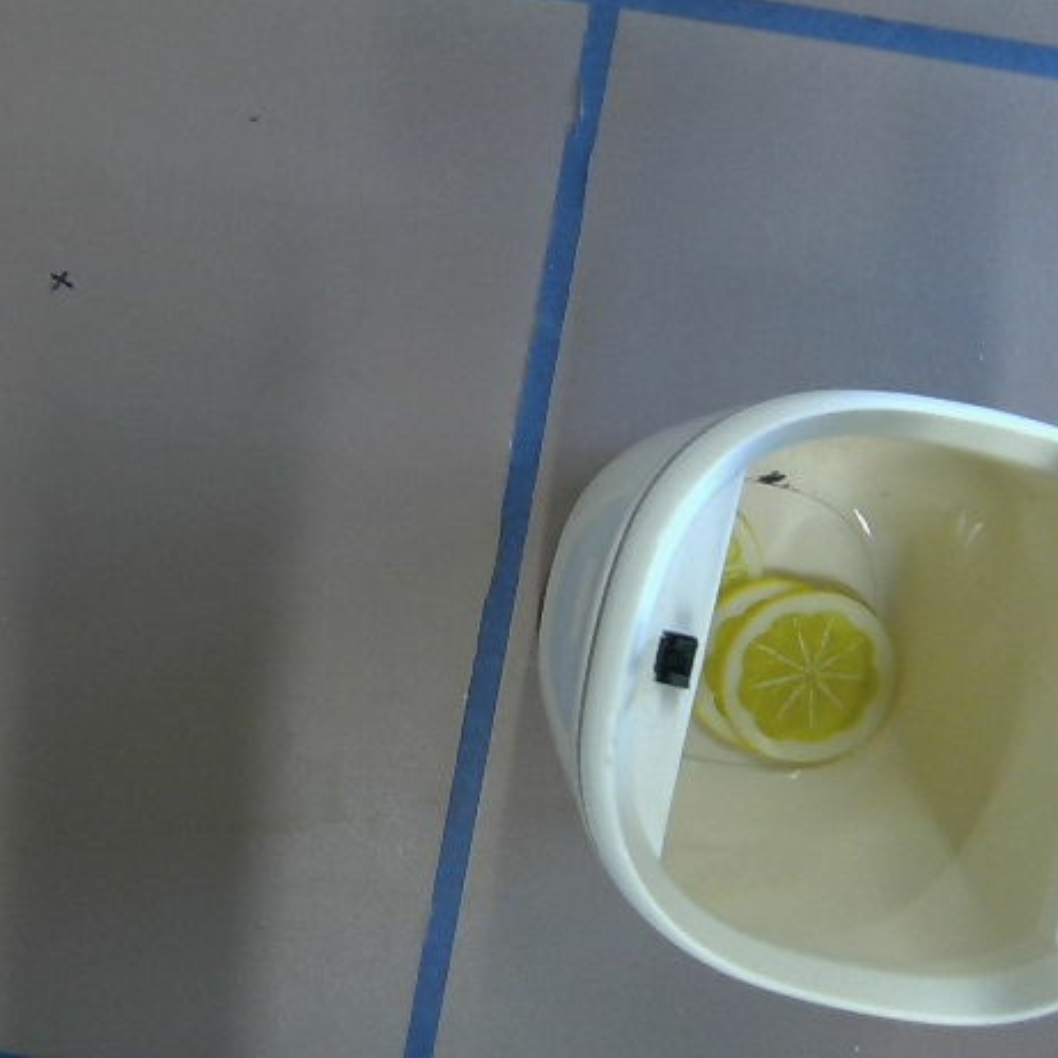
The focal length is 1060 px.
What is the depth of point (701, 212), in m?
0.355
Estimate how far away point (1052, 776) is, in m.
0.266
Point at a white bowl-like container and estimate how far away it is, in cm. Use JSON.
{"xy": [932, 967], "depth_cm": 24.6}
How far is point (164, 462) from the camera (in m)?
0.363
